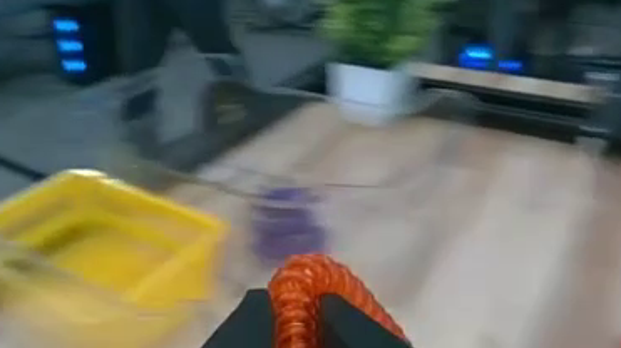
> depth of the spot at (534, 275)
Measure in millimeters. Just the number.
404
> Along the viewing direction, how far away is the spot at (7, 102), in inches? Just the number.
126.2
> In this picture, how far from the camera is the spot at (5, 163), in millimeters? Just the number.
2454
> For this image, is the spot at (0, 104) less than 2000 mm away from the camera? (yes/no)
No
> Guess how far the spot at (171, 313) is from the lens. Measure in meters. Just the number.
0.336
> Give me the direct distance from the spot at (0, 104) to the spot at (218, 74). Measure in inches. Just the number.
123.2
